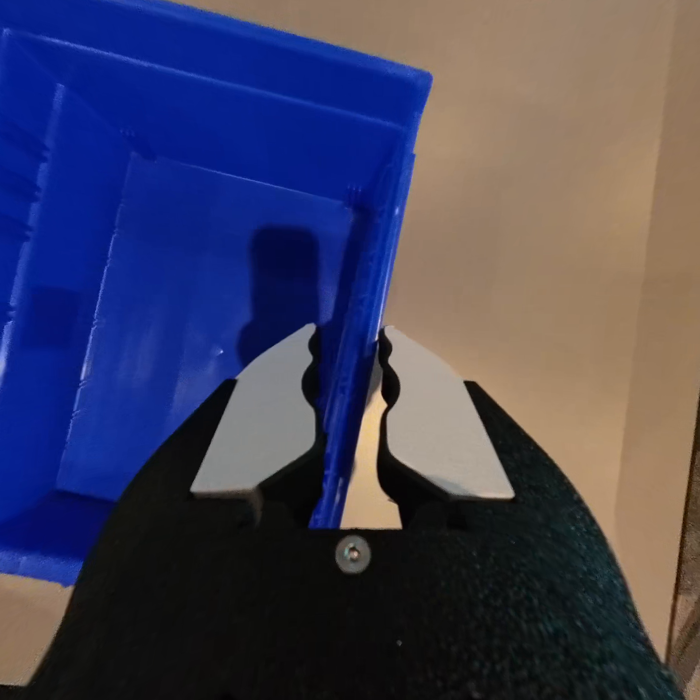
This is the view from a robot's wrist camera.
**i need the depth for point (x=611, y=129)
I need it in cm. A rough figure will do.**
23 cm

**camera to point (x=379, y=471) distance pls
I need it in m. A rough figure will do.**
0.08 m

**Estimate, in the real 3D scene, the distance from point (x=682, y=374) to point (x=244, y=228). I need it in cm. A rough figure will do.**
37 cm

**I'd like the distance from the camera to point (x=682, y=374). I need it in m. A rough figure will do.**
0.24 m

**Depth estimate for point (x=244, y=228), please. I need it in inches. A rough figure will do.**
9 in

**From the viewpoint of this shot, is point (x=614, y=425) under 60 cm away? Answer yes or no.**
Yes

